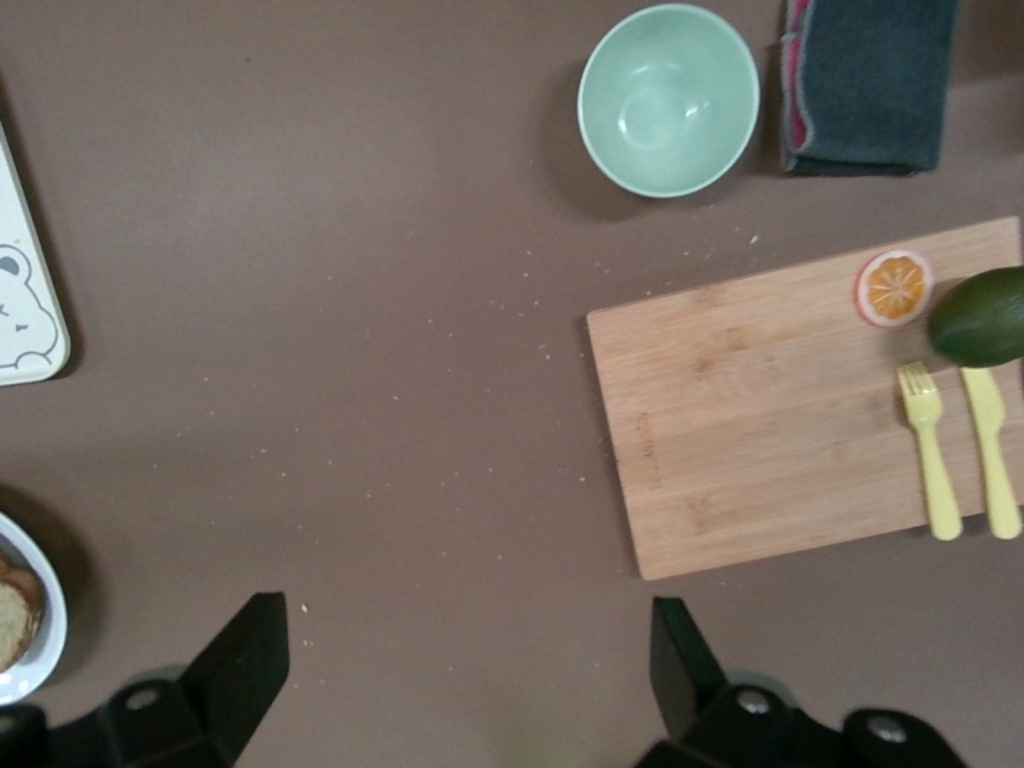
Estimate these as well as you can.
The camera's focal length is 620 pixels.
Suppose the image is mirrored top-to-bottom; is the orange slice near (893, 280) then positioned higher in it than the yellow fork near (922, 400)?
No.

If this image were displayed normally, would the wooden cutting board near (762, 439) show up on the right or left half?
Right.

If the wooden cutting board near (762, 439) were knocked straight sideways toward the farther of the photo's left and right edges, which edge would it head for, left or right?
Left.

